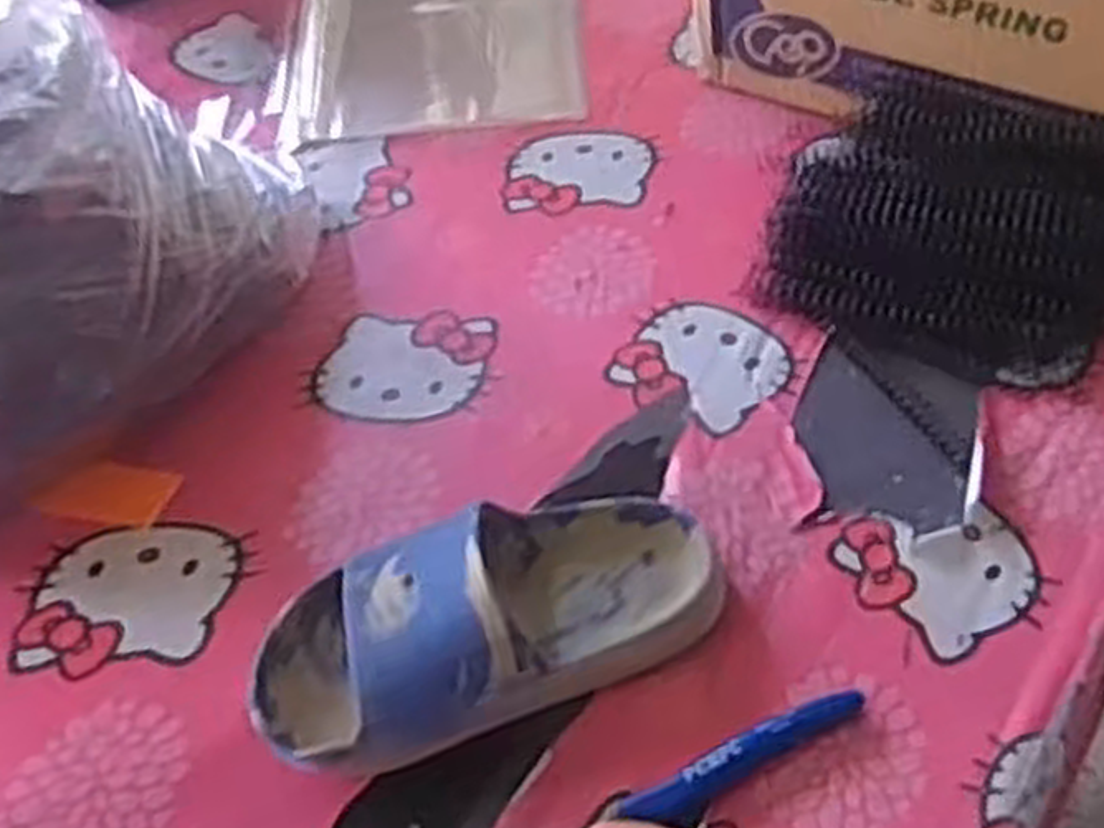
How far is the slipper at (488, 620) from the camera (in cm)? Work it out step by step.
Opposite edges: (250, 721), (713, 540)
Physical span parallel to the image plane ≈ 18.8 cm
Span in pixels = √((713 - 250)² + (721 - 540)²) = 497 px
Focal length ≈ 1330 px
Depth = focal length × physical span / span in pixels = 1330 × 18.8 / 497 = 50.3 cm
